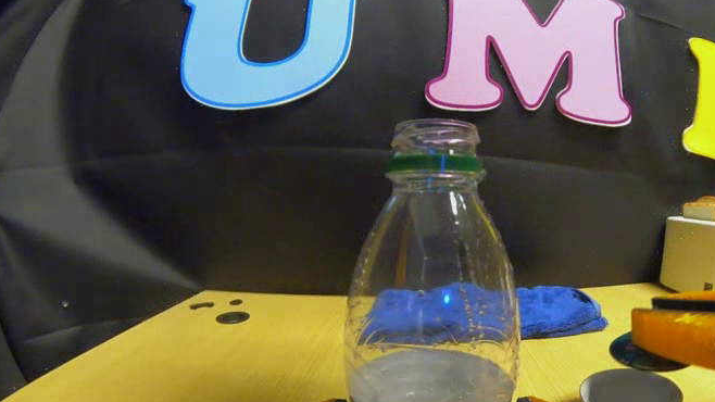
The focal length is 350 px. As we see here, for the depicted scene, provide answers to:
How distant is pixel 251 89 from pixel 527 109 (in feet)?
1.33

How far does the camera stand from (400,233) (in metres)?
0.10

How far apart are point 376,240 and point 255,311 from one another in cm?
47.6

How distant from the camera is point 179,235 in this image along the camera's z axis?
0.57 metres

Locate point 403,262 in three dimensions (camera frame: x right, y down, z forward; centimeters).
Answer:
(1.4, 2.1, 10.1)

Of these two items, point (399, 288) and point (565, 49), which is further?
point (565, 49)

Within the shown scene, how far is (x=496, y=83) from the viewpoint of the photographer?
449mm

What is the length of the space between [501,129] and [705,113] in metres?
0.46

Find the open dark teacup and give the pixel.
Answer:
(630, 396)

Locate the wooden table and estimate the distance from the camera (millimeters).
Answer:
(163, 371), 308 millimeters

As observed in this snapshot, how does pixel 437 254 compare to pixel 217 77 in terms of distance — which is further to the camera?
pixel 217 77

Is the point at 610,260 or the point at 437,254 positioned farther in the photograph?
the point at 610,260

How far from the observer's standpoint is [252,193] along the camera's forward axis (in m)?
0.53

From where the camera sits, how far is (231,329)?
441 millimetres

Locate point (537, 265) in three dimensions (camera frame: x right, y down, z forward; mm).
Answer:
(297, 118, 512)

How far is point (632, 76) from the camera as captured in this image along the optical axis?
0.42 m

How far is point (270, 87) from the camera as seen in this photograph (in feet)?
1.56

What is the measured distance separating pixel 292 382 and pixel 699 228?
0.68 metres

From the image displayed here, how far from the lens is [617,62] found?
1.376 ft

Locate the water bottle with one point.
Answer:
(430, 337)
